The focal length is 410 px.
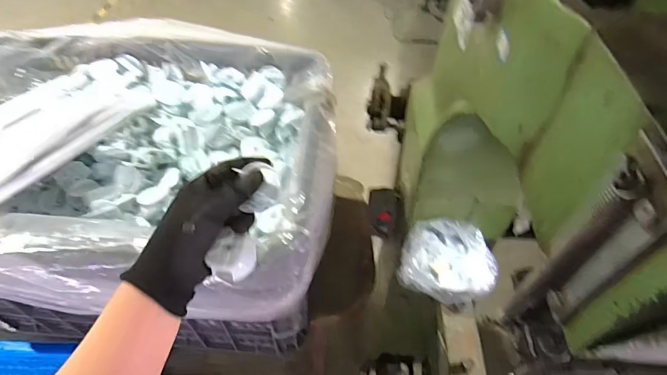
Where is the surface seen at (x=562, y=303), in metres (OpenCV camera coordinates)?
(0.129, 0.066, 0.229)

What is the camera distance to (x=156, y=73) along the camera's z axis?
77.8cm

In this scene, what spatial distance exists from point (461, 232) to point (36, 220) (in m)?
0.566

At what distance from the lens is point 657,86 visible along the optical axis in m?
0.182

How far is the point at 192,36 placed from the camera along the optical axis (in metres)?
0.767

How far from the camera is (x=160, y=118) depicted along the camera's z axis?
2.361 ft

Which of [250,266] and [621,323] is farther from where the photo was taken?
[250,266]

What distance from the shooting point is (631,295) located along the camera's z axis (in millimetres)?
183

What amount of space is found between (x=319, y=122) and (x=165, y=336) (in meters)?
0.366

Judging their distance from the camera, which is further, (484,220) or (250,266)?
(484,220)

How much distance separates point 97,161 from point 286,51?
37.1cm

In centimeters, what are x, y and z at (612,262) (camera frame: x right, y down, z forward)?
(13.2, 3.6, 19.2)

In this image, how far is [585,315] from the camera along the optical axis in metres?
0.215

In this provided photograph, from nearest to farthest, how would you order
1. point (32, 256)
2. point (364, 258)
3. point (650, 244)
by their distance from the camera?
1. point (650, 244)
2. point (32, 256)
3. point (364, 258)

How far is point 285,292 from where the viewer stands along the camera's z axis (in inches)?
21.91

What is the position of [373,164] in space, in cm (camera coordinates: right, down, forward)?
(24.4, -14.0, 249.7)

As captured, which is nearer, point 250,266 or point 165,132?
point 250,266

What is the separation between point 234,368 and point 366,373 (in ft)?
1.434

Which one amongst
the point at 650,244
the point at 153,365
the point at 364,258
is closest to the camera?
the point at 650,244

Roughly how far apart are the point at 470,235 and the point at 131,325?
0.460 m

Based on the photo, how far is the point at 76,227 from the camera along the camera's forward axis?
49.2 centimetres

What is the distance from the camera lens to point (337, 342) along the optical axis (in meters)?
1.374

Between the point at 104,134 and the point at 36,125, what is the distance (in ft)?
0.293
